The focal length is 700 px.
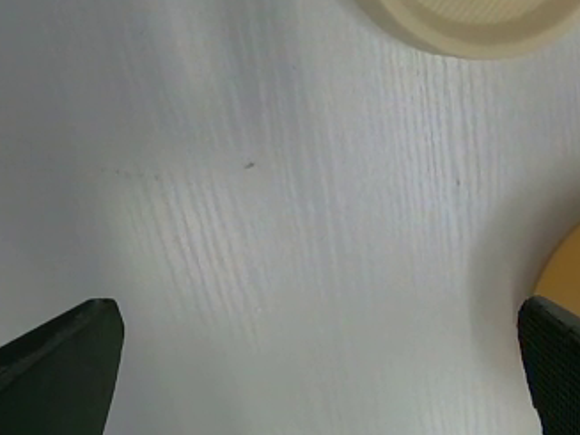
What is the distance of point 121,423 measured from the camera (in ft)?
0.888

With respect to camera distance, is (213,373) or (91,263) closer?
(91,263)

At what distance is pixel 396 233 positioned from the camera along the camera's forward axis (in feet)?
0.911

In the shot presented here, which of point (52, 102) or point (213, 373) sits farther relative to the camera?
point (213, 373)

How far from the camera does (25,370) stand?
0.105m

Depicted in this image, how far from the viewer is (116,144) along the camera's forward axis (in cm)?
23.8

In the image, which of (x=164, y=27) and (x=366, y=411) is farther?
(x=366, y=411)

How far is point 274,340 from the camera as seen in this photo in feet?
0.912

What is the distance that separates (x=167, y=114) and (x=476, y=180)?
126 mm

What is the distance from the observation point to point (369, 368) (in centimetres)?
29.4

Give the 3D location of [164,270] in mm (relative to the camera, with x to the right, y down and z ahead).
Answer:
(-46, 20, 257)

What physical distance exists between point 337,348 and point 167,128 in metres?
0.115

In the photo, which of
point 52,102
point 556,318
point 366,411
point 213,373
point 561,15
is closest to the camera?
point 556,318

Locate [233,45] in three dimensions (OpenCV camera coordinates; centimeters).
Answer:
(-1.9, -5.9, 23.8)

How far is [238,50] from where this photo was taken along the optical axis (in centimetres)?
23.9

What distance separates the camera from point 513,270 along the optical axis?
0.981 feet

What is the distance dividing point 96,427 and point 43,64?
13.3cm

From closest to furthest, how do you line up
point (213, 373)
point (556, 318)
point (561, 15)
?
point (556, 318)
point (561, 15)
point (213, 373)

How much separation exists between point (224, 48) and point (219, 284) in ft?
0.286

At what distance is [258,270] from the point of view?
0.267 meters

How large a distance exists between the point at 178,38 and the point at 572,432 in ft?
0.571

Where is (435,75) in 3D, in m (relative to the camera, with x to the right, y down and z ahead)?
(0.055, -0.054, 0.261)
